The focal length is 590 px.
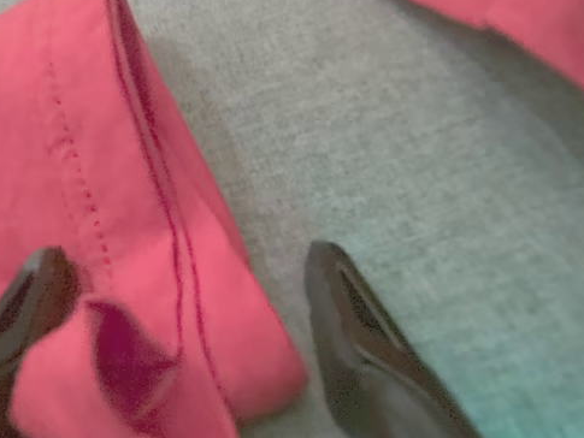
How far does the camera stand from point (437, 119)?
0.390ft

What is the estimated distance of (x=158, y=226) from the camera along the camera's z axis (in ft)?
0.317

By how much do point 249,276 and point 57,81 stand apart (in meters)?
0.052

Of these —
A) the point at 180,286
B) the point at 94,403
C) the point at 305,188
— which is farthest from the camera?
the point at 305,188

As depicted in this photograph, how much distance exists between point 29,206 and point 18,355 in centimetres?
3.3

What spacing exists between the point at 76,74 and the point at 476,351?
0.264 ft

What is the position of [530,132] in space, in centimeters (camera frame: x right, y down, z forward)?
(4.2, -1.5, 11.5)

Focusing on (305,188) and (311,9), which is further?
(311,9)

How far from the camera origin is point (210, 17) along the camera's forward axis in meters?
0.148

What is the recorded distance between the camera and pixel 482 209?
0.106m

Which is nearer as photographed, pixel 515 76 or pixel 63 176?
pixel 63 176

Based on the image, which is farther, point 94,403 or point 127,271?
point 127,271

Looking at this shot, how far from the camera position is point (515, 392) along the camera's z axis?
0.088 metres

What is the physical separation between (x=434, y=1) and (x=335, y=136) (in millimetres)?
33

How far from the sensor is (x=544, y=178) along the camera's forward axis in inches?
4.28

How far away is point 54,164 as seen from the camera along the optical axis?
10.1 cm

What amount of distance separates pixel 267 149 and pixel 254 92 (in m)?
0.018

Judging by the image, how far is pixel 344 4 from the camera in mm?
144

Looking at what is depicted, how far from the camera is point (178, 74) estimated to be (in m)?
0.136

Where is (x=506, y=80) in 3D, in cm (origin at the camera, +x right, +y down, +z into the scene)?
(4.1, -2.7, 12.3)

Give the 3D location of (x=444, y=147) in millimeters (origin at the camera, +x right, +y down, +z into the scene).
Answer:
(27, -13, 115)

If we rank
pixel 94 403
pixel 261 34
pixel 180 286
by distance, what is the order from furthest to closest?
pixel 261 34, pixel 180 286, pixel 94 403
